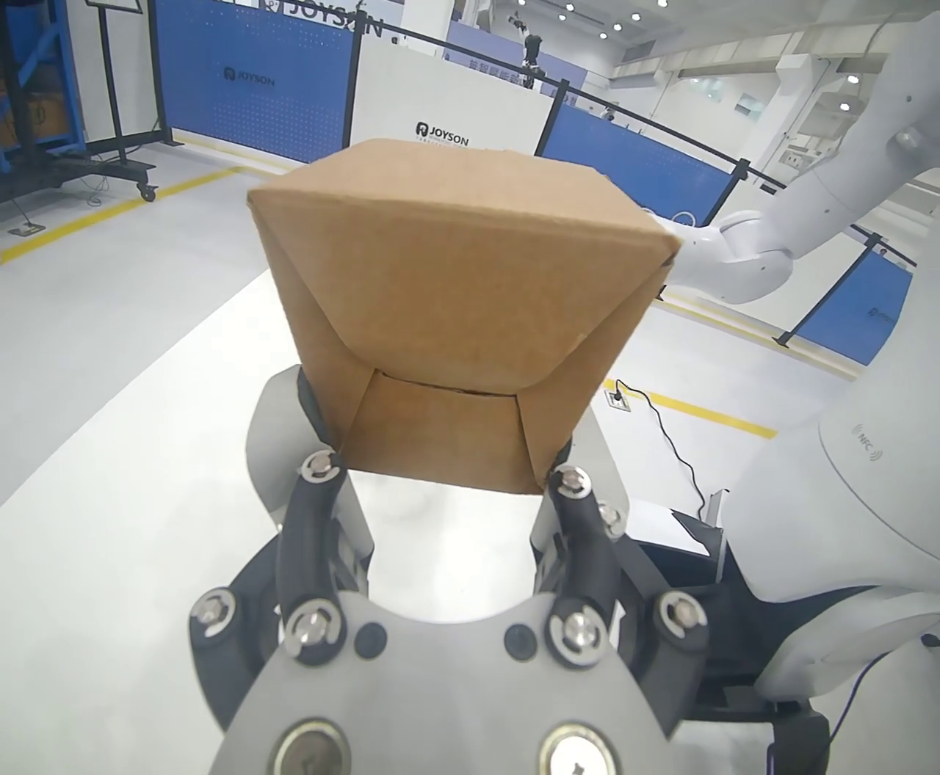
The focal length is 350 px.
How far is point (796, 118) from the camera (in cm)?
316.8
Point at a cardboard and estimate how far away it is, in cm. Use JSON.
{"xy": [461, 297], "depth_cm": 7.3}
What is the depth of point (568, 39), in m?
4.111
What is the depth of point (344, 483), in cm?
8.7
